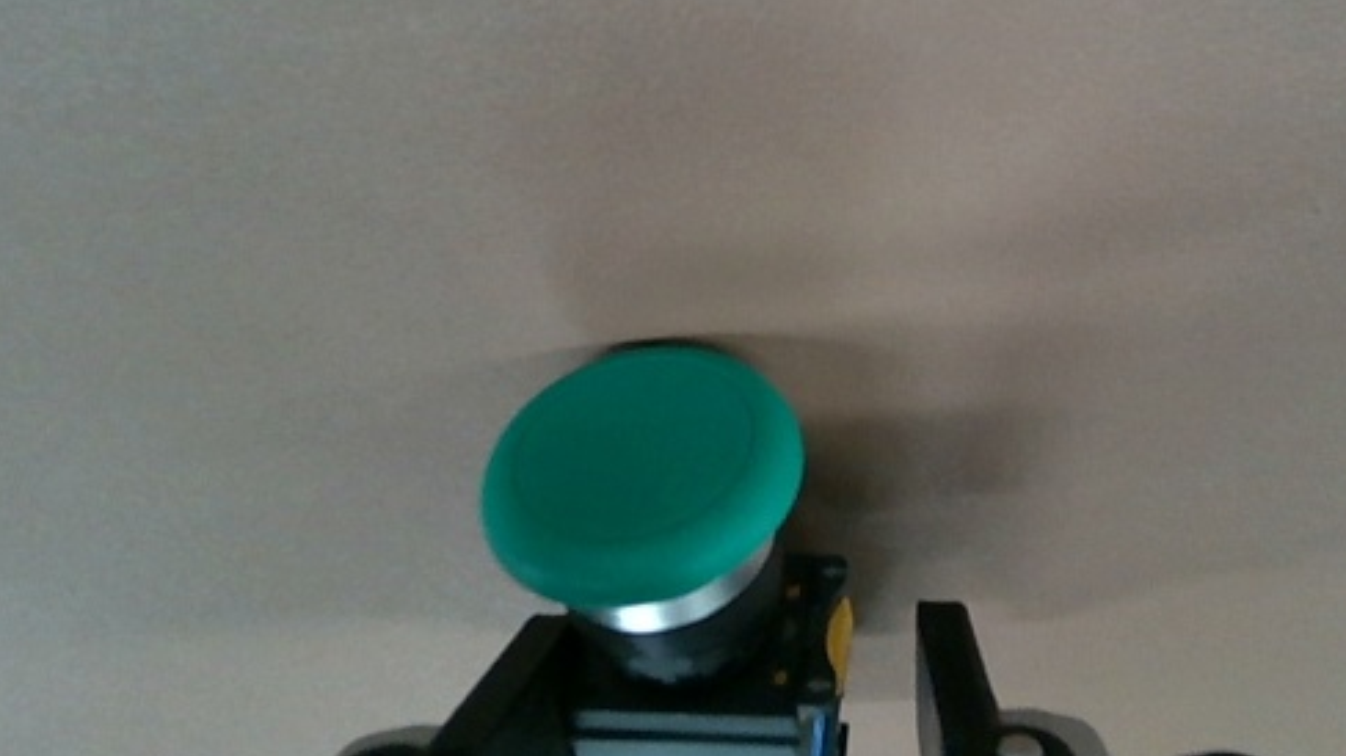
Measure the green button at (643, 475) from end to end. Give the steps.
Physical span ≈ 3.7 cm
Endpoints: (495, 550), (786, 405)
Span in the image = √((786 - 495)² + (550 - 405)²) = 325 px
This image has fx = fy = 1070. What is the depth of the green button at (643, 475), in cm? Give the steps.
Distance = focal length × physical span / span in the image = 1070 × 3.7 / 325 = 12.2 cm
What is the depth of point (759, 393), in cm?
13.0
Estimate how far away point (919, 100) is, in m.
0.119
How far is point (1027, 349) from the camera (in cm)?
13.8
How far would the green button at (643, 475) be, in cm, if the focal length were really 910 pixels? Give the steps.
Distance = focal length × physical span / span in the image = 910 × 3.7 / 325 = 10.4 cm
